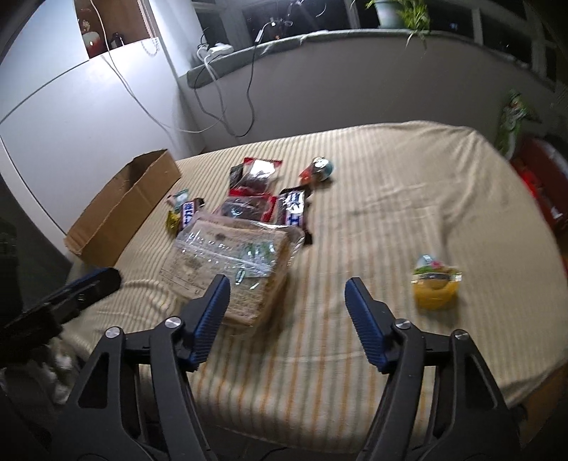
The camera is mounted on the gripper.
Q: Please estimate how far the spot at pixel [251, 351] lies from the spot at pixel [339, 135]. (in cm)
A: Just about 33.3 centimeters.
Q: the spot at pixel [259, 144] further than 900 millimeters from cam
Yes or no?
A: No
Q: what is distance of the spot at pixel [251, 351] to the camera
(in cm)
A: Its depth is about 15.1 centimeters.
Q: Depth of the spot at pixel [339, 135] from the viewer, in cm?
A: It's roughly 33.8 centimeters from the lens.
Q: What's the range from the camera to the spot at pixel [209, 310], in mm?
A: Close to 83 millimeters.
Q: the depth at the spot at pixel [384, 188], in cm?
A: Roughly 23.6 centimeters.
